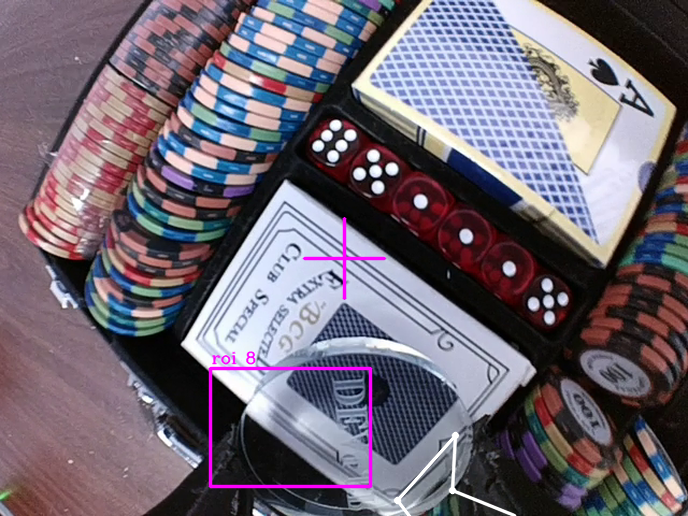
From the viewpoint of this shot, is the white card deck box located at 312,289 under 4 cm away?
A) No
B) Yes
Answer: A) No
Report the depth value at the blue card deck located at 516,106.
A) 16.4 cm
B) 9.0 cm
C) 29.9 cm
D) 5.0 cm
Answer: B) 9.0 cm
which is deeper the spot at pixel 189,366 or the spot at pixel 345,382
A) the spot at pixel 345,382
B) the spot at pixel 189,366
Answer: B) the spot at pixel 189,366
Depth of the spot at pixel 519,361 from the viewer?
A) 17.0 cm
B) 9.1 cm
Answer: B) 9.1 cm
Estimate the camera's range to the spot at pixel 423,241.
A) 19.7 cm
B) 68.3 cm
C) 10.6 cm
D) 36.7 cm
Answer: C) 10.6 cm
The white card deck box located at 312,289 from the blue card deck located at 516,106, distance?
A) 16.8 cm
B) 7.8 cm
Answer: B) 7.8 cm
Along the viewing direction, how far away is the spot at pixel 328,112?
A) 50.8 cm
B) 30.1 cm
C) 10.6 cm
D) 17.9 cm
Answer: C) 10.6 cm
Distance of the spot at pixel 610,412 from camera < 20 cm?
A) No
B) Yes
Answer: B) Yes
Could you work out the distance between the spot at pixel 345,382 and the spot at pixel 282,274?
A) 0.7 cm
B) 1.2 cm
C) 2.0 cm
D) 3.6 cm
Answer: D) 3.6 cm
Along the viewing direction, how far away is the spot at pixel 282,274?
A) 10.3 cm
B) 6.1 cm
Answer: A) 10.3 cm
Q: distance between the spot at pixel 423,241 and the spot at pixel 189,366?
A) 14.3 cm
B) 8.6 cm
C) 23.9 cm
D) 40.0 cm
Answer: B) 8.6 cm
